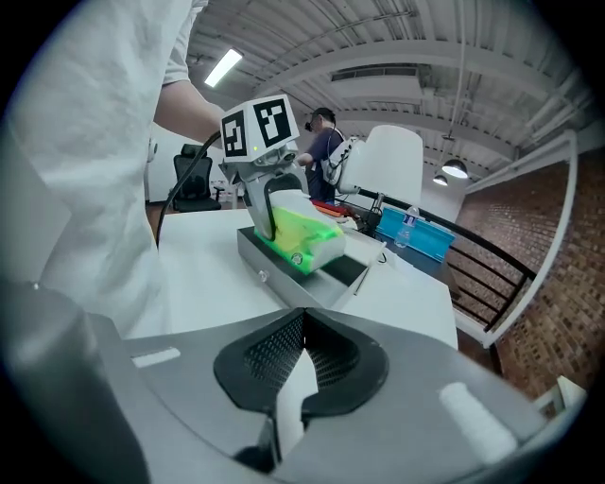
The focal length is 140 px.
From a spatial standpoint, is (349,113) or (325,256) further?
(349,113)

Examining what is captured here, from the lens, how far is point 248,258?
0.275m

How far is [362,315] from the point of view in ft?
0.718

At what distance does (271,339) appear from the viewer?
6.3cm

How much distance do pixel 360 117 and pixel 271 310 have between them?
5059 millimetres

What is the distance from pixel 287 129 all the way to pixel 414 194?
308mm

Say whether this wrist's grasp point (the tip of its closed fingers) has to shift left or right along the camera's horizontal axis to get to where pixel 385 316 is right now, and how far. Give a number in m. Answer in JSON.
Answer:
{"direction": "right", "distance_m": 0.155}

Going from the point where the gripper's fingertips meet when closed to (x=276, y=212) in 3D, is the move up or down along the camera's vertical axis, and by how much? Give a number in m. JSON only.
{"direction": "up", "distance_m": 0.092}

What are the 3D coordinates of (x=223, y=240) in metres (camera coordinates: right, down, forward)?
(-0.206, 0.002, 0.339)

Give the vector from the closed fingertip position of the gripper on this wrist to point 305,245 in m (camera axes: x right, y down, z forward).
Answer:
(0.009, -0.046, 0.067)

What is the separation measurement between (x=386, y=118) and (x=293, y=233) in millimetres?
4809

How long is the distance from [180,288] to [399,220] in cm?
88.5

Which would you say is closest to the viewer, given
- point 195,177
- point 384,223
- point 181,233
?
point 181,233

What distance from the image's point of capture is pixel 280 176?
0.211 meters

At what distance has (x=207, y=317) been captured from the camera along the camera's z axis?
15.9 cm

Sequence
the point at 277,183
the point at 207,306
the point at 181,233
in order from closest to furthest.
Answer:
the point at 207,306, the point at 277,183, the point at 181,233

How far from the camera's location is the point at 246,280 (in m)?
0.241

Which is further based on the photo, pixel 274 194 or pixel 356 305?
pixel 356 305

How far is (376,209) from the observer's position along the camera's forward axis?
1.296ft

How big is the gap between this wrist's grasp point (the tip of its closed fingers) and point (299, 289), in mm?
75

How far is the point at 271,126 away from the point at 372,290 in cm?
34.0

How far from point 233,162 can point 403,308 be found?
388 millimetres

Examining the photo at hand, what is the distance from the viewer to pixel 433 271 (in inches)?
17.22

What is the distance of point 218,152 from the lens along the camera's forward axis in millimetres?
3145

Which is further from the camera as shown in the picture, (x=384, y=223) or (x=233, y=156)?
(x=384, y=223)

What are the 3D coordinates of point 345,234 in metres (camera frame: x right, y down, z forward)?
(0.105, -0.012, 0.350)

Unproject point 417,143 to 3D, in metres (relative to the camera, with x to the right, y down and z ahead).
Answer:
(0.271, -0.231, 0.249)
